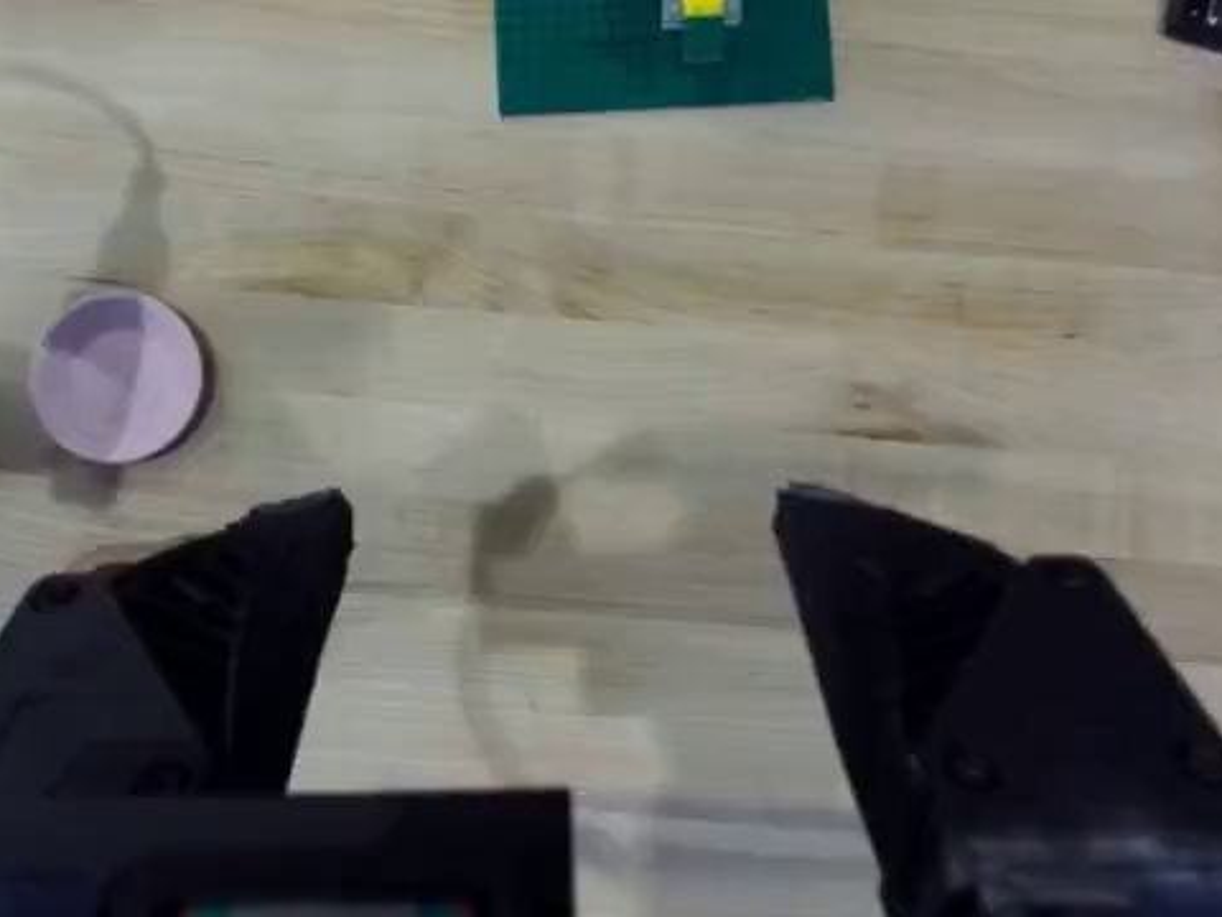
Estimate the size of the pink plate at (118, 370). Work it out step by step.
Actual size ≈ 8.1 cm
Edges: (31, 376), (204, 376)
Size in the image = 204 - 31 = 173 px
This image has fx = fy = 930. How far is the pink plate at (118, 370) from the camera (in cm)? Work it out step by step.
Depth = focal length · actual size / size in the image = 930 · 8.1 / 173 = 43.5 cm
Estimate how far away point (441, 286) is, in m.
0.44
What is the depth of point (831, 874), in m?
0.42
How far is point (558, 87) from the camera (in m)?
0.45
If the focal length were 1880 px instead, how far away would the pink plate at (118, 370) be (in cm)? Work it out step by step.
Depth = focal length · actual size / size in the image = 1880 · 8.1 / 173 = 88.0 cm
